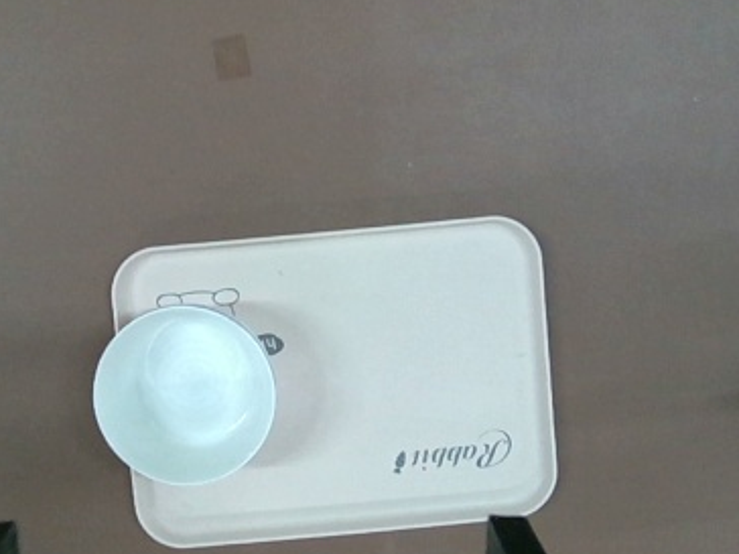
The camera is separated from pixel <658, 526> by 60.7 cm.
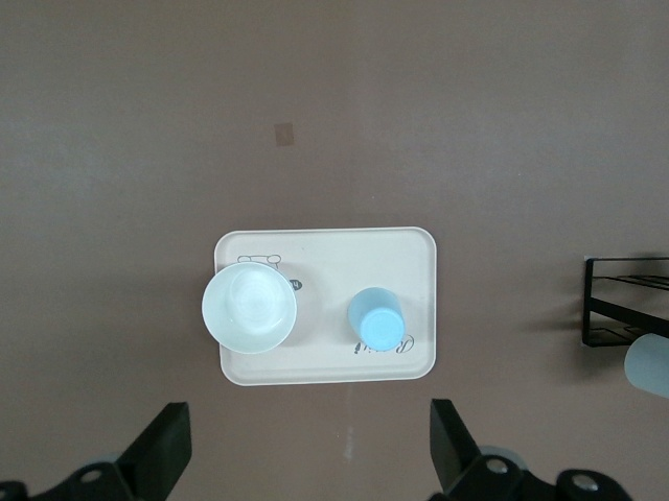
The camera is separated from pixel <522, 116> by 55.8 cm.
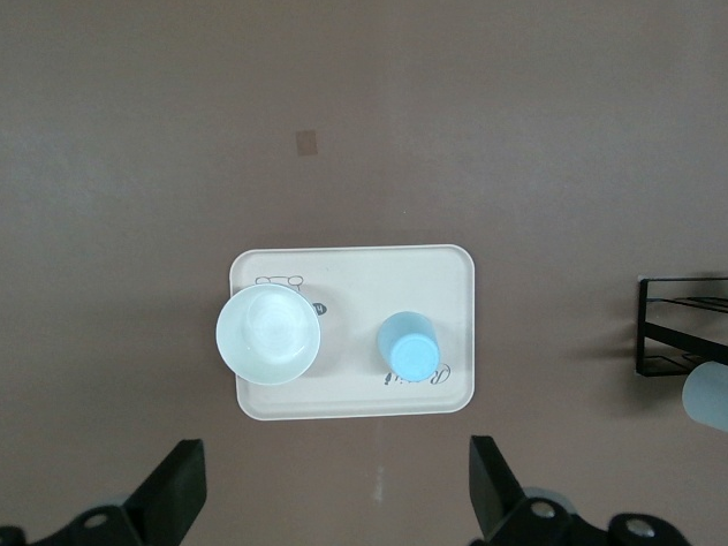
The camera is separated from pixel <181, 520> by 13.1 cm.
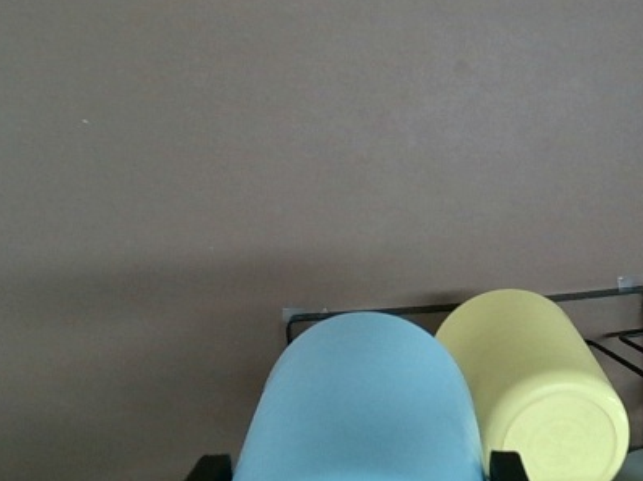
The camera is separated from pixel <10, 360> by 39.5 cm.
